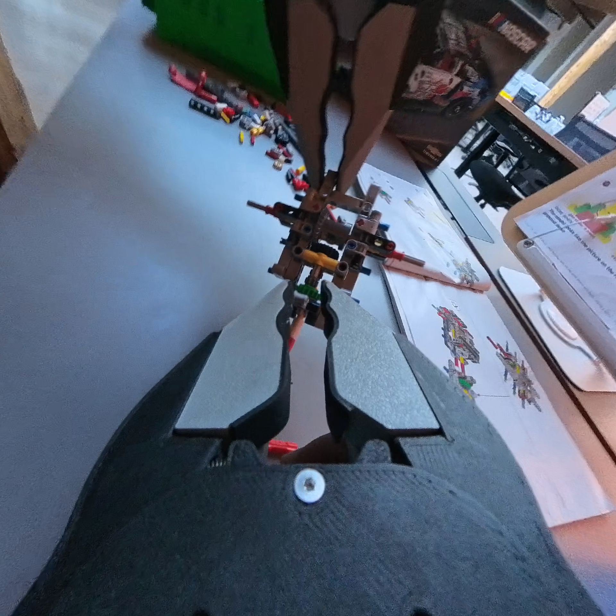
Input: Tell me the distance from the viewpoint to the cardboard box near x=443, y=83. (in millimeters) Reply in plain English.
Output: It's 559 mm away.
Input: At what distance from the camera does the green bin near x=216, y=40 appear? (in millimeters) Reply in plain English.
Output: It's roughly 394 mm from the lens.
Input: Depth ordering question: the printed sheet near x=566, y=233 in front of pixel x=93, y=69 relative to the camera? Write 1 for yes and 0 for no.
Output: 0
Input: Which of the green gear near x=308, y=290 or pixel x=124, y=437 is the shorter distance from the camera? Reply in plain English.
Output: Pixel x=124, y=437 is in front.
